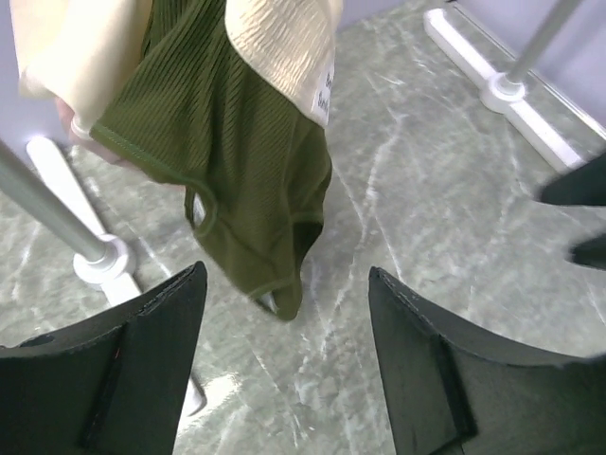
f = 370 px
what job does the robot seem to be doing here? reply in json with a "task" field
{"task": "handling fabric items, possibly hanging them on a rack or taking them off"}

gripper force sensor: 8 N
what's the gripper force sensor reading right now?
the gripper force sensor reads 8 N.

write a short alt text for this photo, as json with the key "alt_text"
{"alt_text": "dark green and cream fabric hanging above a grey marbled surface, with black gripper fingers in front"}

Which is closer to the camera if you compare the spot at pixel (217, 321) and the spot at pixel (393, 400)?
spot at pixel (393, 400)

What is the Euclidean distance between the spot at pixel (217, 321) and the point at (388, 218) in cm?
24.4

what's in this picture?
a view past black gripper fingers of green and cream cloth hanging near white metal poles over a grey marbled surface.

